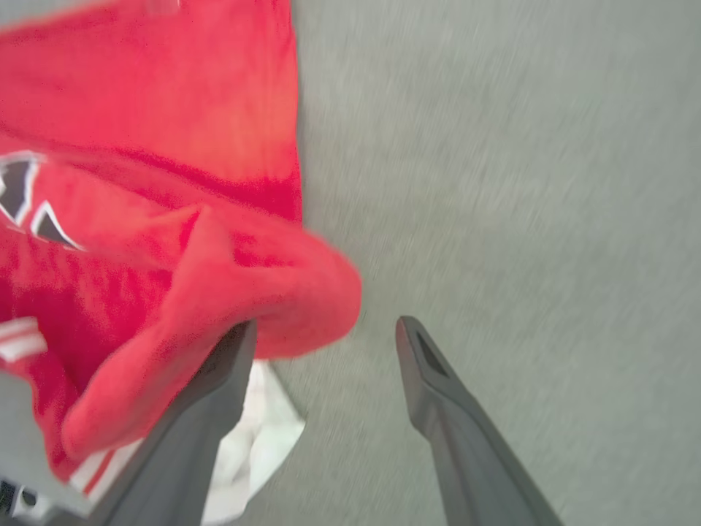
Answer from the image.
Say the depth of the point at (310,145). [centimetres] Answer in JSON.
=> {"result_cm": 17.9}
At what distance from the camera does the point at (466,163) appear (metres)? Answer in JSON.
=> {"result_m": 0.179}
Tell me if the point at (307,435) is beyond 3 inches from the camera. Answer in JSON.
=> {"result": true}
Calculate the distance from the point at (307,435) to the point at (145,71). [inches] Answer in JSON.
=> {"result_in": 8.1}
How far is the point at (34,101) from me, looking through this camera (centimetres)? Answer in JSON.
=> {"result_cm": 17.2}
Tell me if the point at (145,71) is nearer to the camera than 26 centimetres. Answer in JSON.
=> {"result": true}
